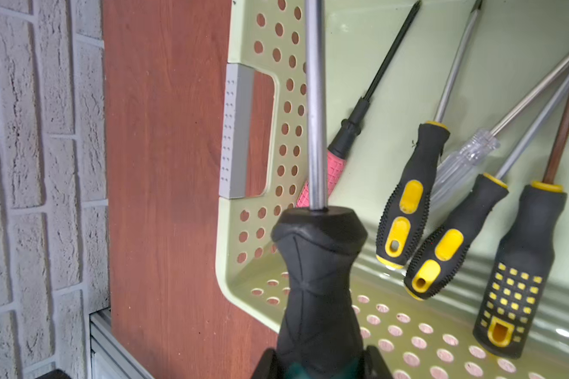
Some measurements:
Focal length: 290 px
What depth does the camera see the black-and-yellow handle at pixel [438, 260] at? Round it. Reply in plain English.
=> Its depth is about 0.17 m.
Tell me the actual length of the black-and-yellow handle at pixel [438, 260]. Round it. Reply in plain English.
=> It's about 0.08 m long.
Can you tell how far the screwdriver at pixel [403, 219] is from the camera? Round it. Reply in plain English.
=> That's 0.18 m.
